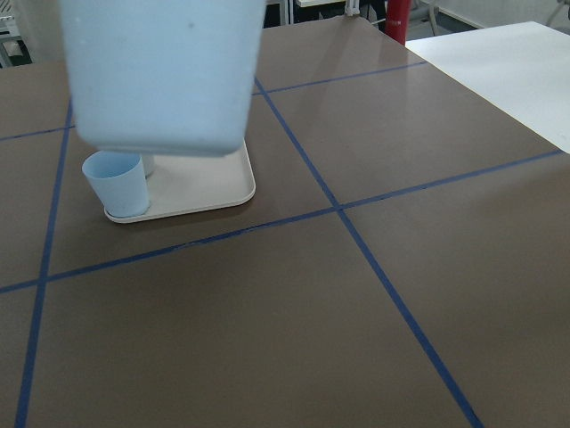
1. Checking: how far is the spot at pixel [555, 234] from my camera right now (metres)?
Approximately 0.534 m
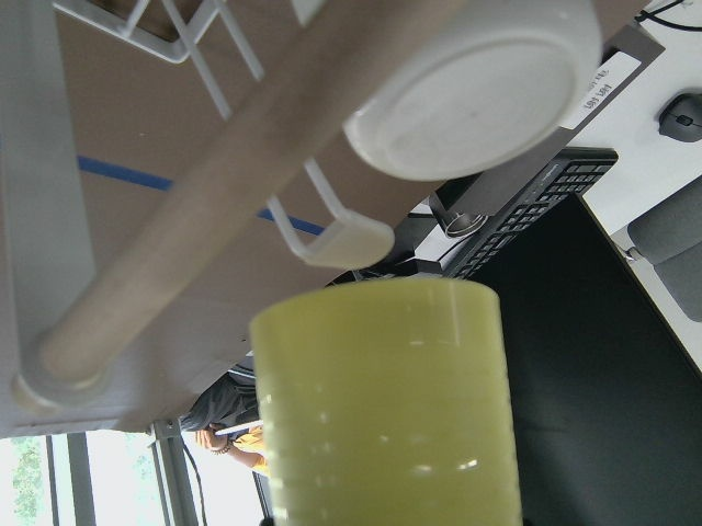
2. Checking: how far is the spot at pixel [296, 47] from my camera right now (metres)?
Approximately 0.069 m
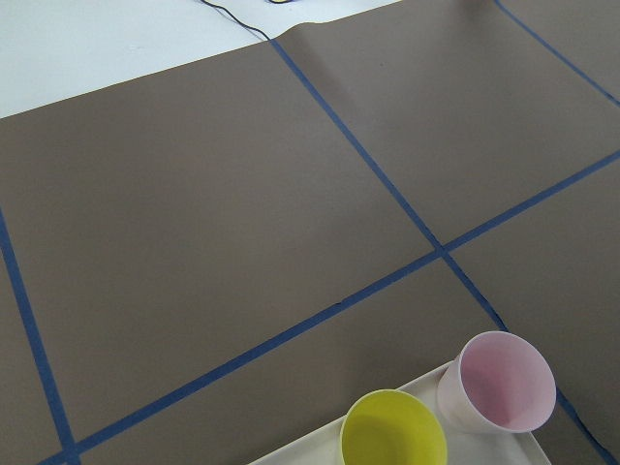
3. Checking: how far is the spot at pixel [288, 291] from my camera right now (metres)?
Approximately 0.461 m
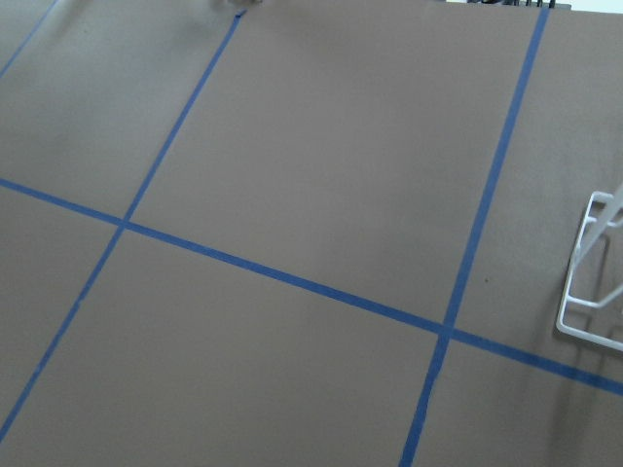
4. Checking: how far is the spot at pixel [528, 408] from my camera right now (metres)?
Approximately 0.365 m
